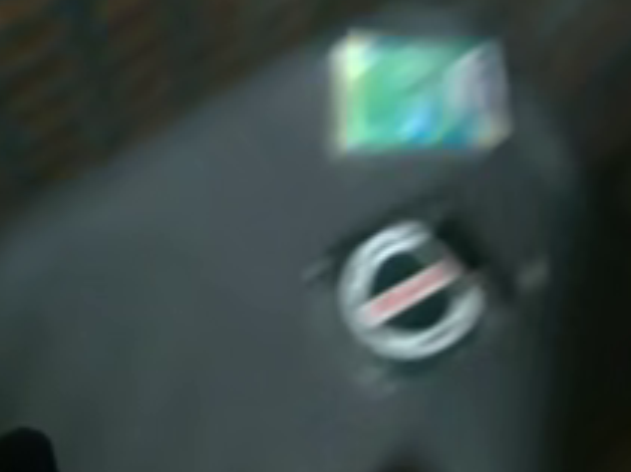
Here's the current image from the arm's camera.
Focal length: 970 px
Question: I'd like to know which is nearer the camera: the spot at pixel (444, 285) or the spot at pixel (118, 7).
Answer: the spot at pixel (118, 7)

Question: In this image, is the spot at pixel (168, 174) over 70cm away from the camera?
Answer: nope

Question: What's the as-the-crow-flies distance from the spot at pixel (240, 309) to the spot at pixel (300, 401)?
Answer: approx. 4.6cm

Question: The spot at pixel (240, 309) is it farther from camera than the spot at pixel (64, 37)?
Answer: yep

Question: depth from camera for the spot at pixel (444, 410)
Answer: approx. 42.5cm

